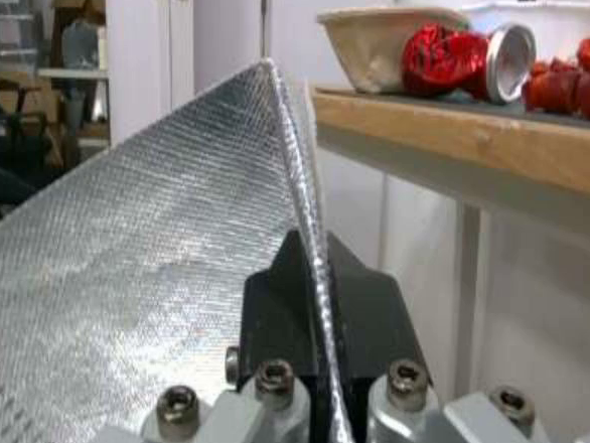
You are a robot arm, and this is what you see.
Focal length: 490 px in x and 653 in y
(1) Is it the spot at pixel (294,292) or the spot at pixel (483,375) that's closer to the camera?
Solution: The spot at pixel (294,292).
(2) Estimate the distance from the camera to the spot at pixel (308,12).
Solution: Roughly 1351 mm.
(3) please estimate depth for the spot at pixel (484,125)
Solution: Roughly 308 mm.
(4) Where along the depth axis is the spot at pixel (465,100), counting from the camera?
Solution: Roughly 452 mm.
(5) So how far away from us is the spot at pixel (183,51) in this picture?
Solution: Roughly 1103 mm.
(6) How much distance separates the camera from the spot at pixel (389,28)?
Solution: Roughly 524 mm.
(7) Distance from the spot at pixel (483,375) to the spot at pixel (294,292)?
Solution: Roughly 1247 mm.
